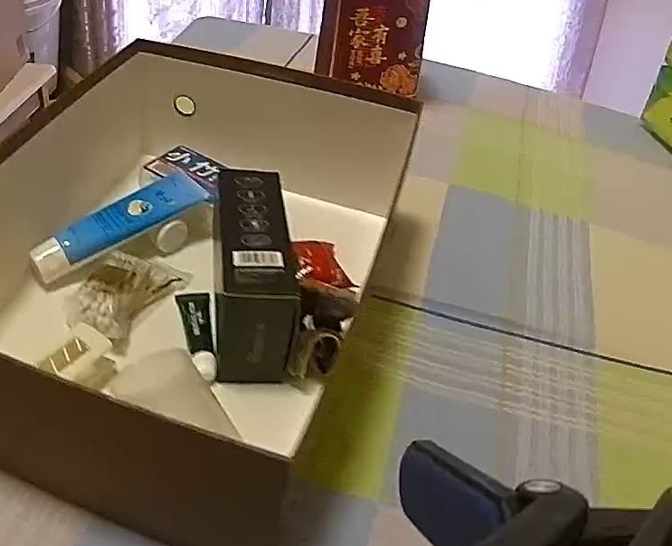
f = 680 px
The photo places the surface at (x=367, y=240) at a depth of 52.7 cm.
The distance from the camera to the surface at (x=383, y=347) is 45.6 cm.
Looking through the camera, the surface at (x=452, y=171) is about 63.5 cm away.
Along the camera's viewing axis, the surface at (x=573, y=325) is 50.7 cm out.
The surface at (x=192, y=15) appears at a camera distance of 160.1 cm.
From the surface at (x=497, y=170) to the surface at (x=383, y=347) it is 27.4 cm.
